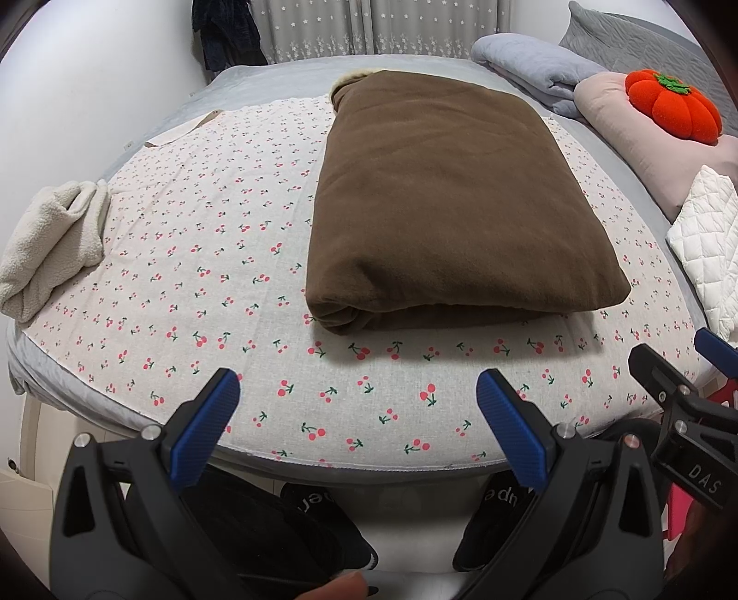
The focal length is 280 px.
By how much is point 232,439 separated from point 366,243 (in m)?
0.186

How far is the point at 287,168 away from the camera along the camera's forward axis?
0.390 metres

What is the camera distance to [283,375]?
0.218 m

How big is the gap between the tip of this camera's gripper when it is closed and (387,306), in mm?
73

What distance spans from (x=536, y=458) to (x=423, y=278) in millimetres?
135

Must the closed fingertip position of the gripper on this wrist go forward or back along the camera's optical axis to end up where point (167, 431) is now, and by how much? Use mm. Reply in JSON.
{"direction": "back", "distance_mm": 65}

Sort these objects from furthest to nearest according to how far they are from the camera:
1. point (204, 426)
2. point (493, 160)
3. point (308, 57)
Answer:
point (308, 57), point (493, 160), point (204, 426)

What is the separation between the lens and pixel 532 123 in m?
0.244

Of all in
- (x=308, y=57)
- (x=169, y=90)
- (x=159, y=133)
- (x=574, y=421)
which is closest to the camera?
(x=574, y=421)

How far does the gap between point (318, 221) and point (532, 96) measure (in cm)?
101.5

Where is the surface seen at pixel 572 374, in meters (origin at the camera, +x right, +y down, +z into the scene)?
(0.193, 0.073, 0.195)

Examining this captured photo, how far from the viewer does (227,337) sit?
0.780 feet

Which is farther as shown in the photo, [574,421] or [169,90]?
[169,90]

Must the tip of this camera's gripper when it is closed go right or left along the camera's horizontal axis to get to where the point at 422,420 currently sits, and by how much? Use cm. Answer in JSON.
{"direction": "right", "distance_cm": 4.8}

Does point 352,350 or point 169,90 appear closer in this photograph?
point 352,350

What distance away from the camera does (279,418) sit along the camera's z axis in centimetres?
19.9

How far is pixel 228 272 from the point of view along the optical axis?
28.1cm

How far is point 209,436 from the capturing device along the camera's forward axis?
0.262ft

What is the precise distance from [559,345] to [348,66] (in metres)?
1.222

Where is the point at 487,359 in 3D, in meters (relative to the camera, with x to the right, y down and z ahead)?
(0.107, 0.055, 0.215)

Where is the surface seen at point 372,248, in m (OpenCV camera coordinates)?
(0.010, -0.031, 0.191)

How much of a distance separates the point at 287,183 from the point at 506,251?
302 mm

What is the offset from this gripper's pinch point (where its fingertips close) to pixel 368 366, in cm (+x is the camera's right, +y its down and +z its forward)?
(0.8, 2.3, 9.0)

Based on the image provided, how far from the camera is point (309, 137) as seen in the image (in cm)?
45.0

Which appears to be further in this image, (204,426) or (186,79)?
(186,79)

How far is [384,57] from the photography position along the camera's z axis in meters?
1.031

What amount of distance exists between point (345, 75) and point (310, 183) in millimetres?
207
